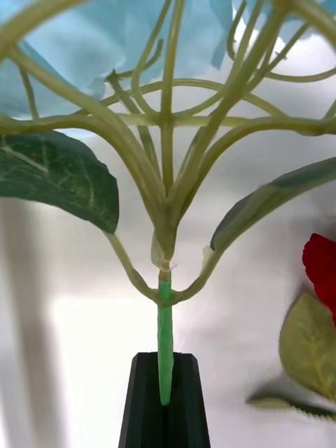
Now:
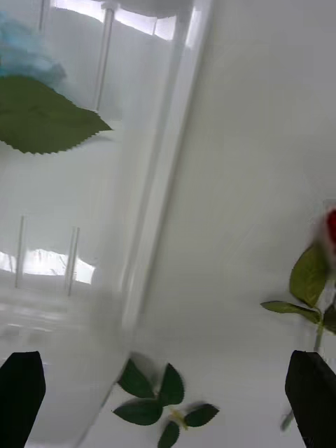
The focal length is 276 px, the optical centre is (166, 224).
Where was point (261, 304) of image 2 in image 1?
[246, 401]
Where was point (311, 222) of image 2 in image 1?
[285, 260]
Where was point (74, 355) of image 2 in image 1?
out of view
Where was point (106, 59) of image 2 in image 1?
out of view
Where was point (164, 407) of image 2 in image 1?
out of view
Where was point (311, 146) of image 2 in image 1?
[239, 141]
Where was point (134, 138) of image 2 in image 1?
out of view
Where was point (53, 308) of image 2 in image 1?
out of view
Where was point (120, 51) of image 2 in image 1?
out of view
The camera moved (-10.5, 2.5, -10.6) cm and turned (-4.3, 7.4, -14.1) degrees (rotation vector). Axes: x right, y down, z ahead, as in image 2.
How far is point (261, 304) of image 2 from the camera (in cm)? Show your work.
Same point in image 1: (246, 401)
Lens distortion: small
Corrected for the turn = (246, 401) rotated by (4.3, -7.4, 14.1) degrees = (166, 379)
Shift in x = 166 - 261 = -95 px
Pixels from centre = 166 - 166 = 0 px
Depth = (focal length * move right - pixels from centre * move ahead) / shift = (276 * (-10.5) - 0 * (-10.6)) / (-95) = (-2898 - 0) / (-95) = -2898 / (-95) = 30.5 cm
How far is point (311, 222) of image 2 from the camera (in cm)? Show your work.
Same point in image 1: (285, 260)
Lens distortion: small
Corrected for the turn = (285, 260) rotated by (4.3, -7.4, 14.1) degrees = (235, 260)
Shift in x = 235 - 311 = -76 px
Pixels from centre = 235 - 166 = 69 px
Depth = (focal length * move right - pixels from centre * move ahead) / shift = (276 * (-10.5) - 69 * (-10.6)) / (-76) = (-2898 - (-731.4)) / (-76) = -2166.6 / (-76) = 28.5 cm
